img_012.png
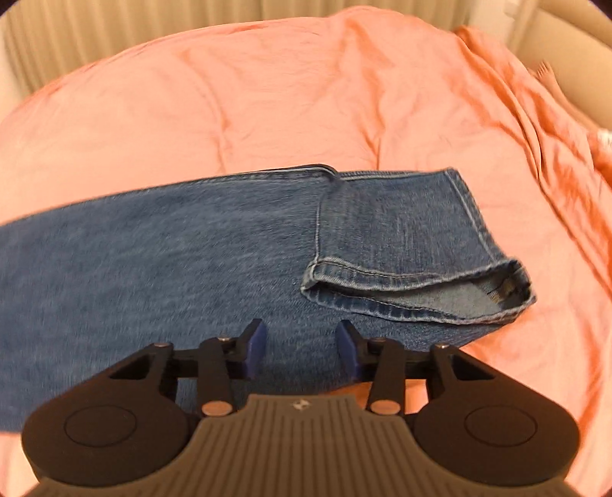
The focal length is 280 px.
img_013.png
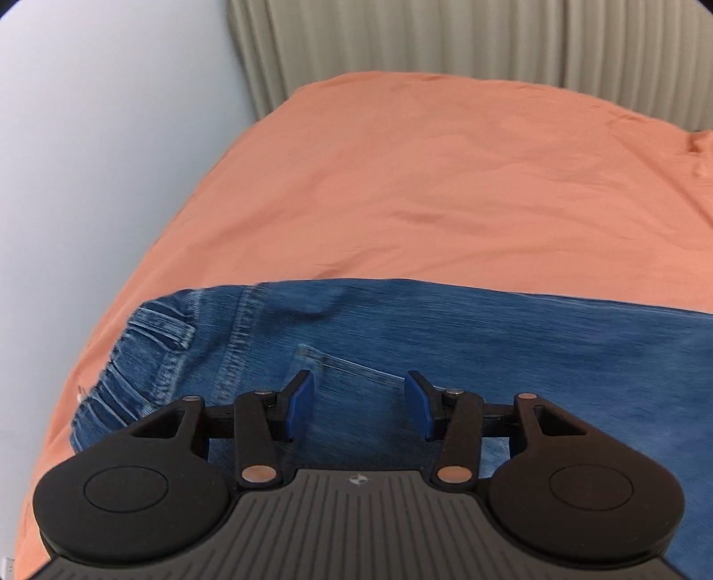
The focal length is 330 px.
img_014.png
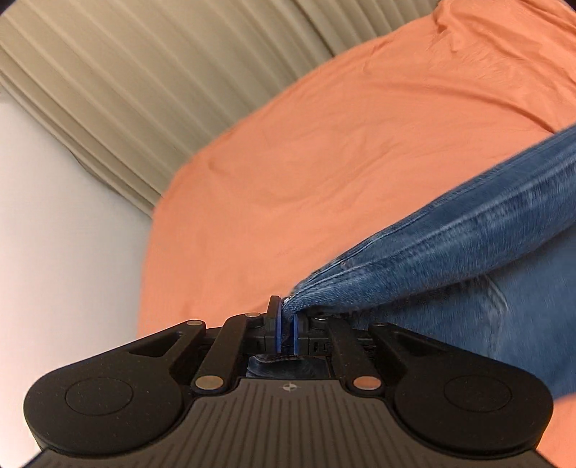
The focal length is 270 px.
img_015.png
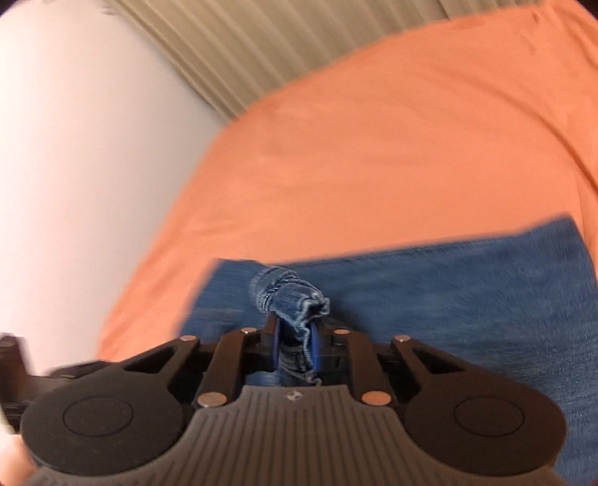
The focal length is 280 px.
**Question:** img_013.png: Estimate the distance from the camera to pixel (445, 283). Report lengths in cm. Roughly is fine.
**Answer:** 25 centimeters

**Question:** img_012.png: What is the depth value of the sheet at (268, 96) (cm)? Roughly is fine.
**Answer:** 34 centimeters

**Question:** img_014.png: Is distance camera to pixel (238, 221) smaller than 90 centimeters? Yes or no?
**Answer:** Yes

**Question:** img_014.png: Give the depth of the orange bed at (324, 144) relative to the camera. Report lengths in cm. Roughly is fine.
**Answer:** 45 centimeters

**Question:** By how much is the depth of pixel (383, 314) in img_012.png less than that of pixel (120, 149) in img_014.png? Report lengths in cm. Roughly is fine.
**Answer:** 88 centimeters

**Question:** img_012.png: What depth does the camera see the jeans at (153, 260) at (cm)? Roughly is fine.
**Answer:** 20 centimeters

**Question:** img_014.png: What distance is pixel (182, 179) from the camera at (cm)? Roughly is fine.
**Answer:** 73 centimeters

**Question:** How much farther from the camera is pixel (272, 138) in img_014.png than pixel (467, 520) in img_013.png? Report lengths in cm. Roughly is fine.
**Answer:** 53 centimeters

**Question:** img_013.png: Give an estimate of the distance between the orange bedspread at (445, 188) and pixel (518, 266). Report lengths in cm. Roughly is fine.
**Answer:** 13 centimeters

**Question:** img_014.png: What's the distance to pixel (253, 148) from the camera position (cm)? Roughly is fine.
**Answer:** 60 centimeters

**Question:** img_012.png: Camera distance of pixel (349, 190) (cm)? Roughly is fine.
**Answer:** 24 centimeters

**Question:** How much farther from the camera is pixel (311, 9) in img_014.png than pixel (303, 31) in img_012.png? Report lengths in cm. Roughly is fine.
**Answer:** 40 centimeters

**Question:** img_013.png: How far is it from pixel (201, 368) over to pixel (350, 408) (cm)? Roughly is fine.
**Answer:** 9 centimeters

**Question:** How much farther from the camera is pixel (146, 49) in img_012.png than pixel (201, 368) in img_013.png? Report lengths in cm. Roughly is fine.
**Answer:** 28 centimeters

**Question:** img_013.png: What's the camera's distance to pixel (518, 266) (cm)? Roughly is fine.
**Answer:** 26 centimeters

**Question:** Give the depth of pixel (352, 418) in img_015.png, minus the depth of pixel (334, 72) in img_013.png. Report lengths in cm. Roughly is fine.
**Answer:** -101 centimeters

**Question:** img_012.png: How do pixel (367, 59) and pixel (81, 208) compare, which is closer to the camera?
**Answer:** Pixel (81, 208)

